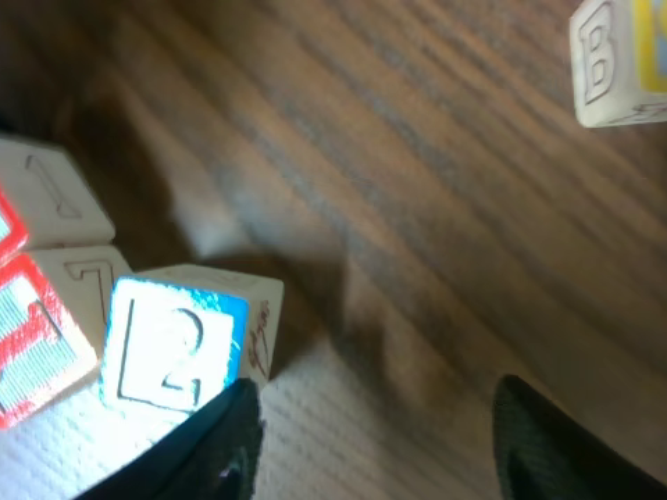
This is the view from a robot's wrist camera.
- The cube at (17, 334) — how much sideways and how much up or down to line up? I need it in millimetres. No need to be exact. Answer in a sentence.
- The lateral and vertical move bringing the gripper in line with the cube at (17, 334) is 76 mm to the left and 14 mm up.
- Depth to the cube at (17, 334), please. I need it in millimetres. No need to be exact. Answer in a sentence.
- The cube at (17, 334) appears at a camera distance of 96 mm.
